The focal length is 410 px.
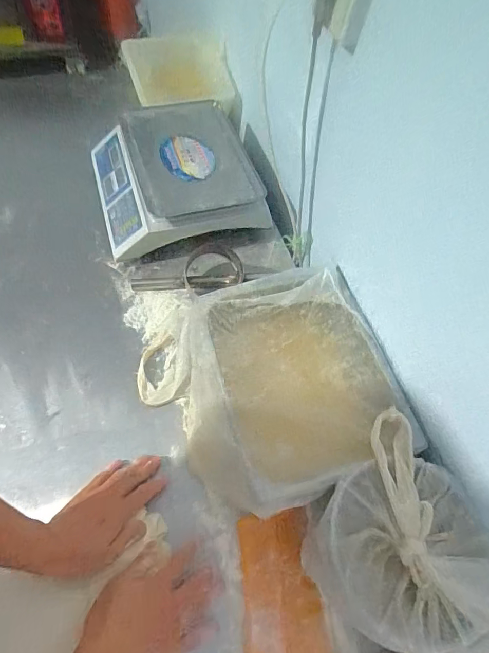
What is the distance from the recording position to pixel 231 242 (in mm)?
805

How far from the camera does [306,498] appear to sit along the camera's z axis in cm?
54.1

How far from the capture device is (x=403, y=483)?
52.6 cm

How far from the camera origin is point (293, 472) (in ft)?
1.767

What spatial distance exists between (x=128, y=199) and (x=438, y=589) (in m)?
0.757

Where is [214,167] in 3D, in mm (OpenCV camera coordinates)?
(-59, -311, 775)

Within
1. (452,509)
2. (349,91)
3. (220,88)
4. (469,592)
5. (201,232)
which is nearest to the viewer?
(469,592)

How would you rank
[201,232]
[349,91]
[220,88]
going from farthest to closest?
[220,88] → [201,232] → [349,91]

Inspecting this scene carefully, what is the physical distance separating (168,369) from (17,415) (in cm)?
24.0

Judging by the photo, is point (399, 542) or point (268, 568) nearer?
point (399, 542)

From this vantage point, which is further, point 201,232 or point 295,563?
point 201,232

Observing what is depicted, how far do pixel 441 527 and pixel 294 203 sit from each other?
54.7 centimetres

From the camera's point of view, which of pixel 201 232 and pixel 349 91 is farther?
pixel 201 232

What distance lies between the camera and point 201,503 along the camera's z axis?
0.595m

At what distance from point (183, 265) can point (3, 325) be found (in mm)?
330

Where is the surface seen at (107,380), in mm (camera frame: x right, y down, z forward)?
(-224, 88, 665)

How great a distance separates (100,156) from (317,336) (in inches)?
23.44

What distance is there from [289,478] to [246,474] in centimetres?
5.6

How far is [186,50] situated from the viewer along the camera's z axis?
2.985 ft

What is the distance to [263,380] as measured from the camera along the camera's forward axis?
0.606m

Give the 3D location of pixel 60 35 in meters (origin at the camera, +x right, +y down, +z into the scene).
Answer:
(-0.697, -1.102, 1.454)

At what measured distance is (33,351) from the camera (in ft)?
2.220

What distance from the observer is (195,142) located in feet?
2.585
